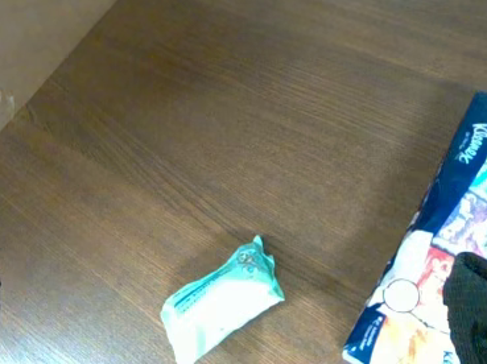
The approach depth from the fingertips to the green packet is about 0.196 m.
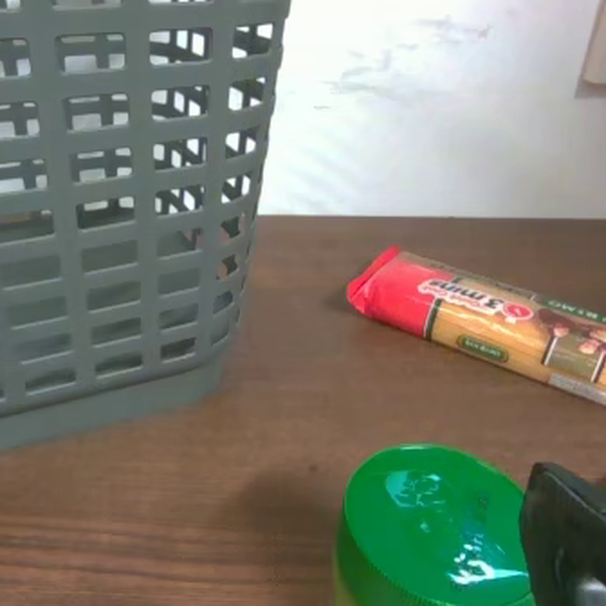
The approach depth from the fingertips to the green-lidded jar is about 0.058 m.
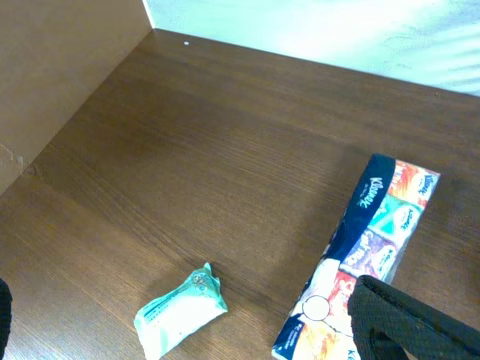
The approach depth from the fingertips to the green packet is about 0.196 m.
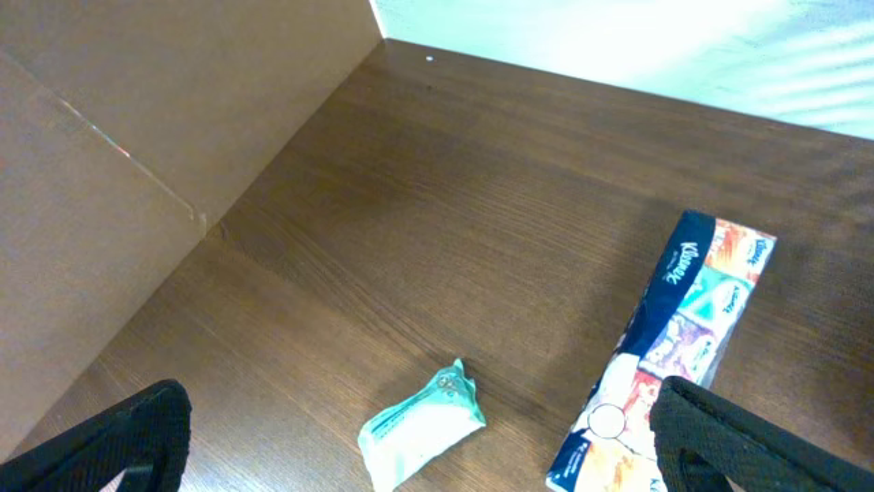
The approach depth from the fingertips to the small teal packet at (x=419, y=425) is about 0.193 m.
